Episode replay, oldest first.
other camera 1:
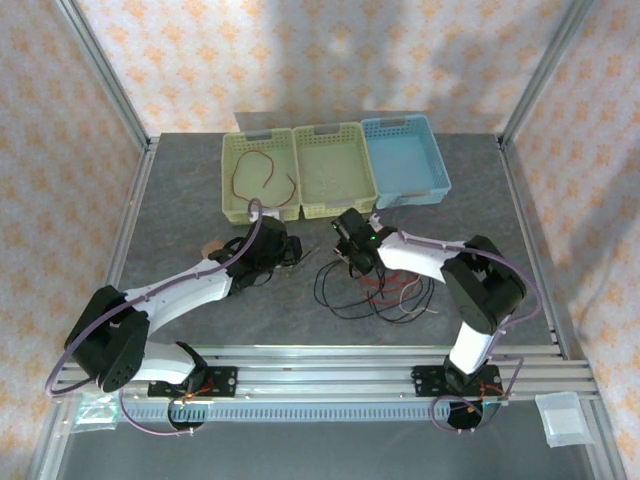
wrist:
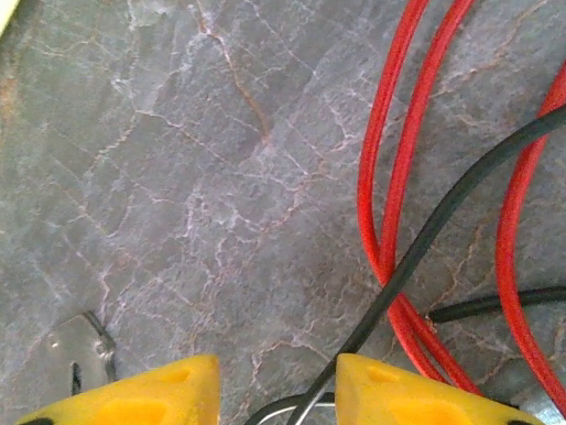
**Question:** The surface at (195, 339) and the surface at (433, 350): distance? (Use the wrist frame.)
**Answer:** 0.069 metres

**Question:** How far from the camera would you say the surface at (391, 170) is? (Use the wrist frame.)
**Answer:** 0.098 metres

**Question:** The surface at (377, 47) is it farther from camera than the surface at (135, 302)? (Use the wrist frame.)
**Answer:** No

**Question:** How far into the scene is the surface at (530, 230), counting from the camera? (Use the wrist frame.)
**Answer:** 0.088 metres

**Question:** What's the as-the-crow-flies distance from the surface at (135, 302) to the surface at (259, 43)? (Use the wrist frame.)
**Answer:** 0.088 metres

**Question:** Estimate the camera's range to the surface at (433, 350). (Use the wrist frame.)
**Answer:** 0.098 metres

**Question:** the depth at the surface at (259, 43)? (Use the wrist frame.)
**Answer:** 0.106 metres

